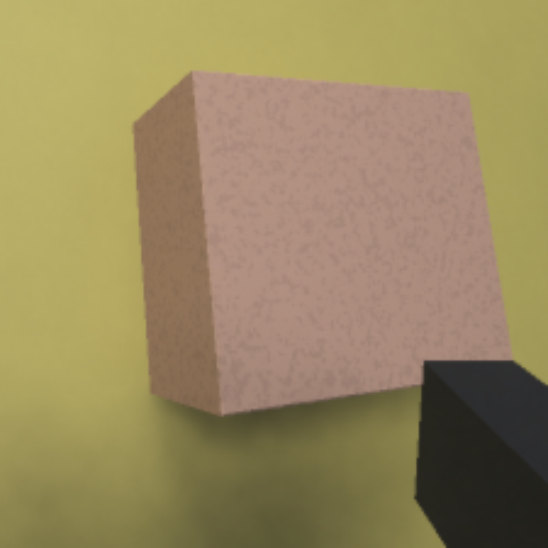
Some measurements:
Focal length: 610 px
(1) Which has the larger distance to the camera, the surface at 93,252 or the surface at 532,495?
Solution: the surface at 93,252
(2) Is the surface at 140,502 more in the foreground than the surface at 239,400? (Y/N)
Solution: N
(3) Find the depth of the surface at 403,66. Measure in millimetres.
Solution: 339 mm
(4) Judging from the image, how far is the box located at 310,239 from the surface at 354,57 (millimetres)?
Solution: 149 mm
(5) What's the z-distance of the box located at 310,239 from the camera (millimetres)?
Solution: 218 mm
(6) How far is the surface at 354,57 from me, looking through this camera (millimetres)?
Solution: 322 mm
